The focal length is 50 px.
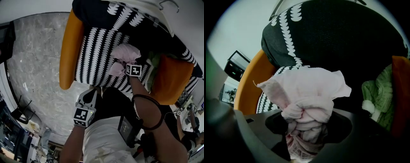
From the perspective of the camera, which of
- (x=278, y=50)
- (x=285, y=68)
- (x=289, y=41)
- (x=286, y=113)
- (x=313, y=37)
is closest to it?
(x=286, y=113)

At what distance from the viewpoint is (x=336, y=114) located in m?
0.062

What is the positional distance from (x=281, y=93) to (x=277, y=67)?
1.243ft

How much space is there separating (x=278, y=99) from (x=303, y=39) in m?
0.210

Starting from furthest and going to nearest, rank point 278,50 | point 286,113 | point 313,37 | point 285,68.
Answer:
1. point 285,68
2. point 278,50
3. point 313,37
4. point 286,113

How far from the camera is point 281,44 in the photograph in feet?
0.626

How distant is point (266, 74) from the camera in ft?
1.004

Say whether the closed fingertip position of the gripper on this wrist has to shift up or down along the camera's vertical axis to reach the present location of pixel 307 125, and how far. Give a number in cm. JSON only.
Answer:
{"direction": "down", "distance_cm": 1.9}

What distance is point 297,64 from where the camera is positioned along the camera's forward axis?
281 mm

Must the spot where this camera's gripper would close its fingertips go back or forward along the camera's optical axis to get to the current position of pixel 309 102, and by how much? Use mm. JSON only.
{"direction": "back", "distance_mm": 45}

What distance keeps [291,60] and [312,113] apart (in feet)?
0.938

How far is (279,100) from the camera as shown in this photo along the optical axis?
6.9cm

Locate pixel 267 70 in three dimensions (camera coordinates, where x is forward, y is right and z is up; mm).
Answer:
(299, -315, 93)

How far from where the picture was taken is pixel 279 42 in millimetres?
182

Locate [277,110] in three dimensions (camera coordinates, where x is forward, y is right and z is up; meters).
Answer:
(0.072, -0.056, -0.052)

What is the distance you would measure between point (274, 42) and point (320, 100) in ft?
1.114

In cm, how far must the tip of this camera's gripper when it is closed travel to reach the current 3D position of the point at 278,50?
31.6

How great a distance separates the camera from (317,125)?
0.209 ft

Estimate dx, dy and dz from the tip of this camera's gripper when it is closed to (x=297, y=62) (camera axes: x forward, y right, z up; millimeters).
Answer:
(166, -58, 169)

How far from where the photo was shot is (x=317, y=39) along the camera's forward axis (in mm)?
132

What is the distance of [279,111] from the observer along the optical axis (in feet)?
0.225

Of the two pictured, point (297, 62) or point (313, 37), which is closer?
point (313, 37)

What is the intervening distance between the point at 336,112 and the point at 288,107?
2.98 inches

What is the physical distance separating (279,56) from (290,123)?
33.8 centimetres

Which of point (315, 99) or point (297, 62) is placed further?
point (297, 62)

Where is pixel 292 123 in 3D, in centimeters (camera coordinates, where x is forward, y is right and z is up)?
(6.7, -2.7, -7.1)

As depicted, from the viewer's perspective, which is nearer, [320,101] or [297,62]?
[320,101]
